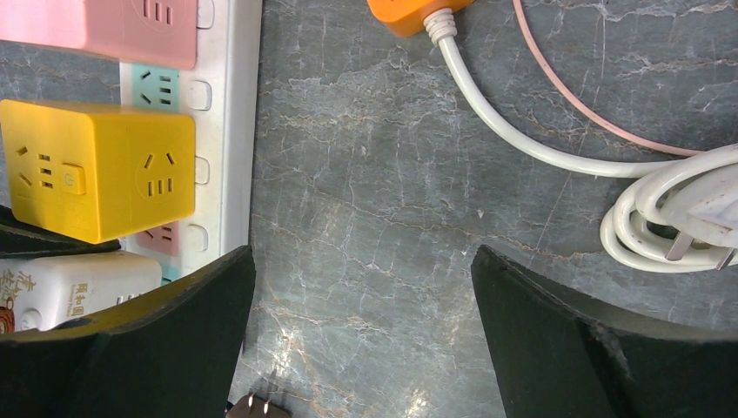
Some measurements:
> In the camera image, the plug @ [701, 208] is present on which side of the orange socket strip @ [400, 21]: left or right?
Right.
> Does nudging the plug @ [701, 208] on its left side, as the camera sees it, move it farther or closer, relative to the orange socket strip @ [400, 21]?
Farther.
